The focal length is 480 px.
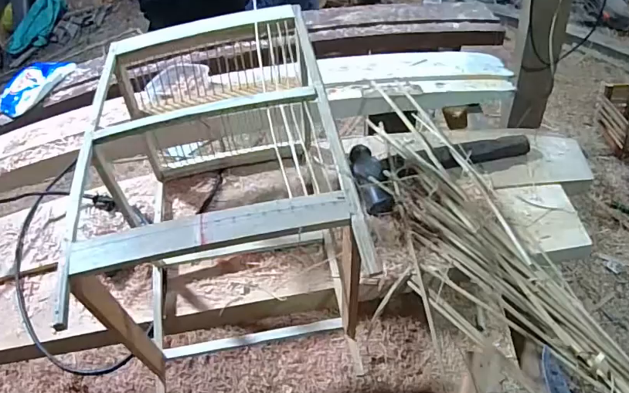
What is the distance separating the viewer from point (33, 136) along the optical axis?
797 mm

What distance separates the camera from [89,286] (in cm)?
33.3

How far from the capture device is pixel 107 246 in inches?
12.24

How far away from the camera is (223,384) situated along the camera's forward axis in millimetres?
849

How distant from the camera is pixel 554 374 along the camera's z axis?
1.362 feet

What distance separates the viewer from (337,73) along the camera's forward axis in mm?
809

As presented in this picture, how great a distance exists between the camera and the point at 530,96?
1267 millimetres

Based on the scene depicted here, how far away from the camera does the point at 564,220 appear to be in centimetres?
57.7
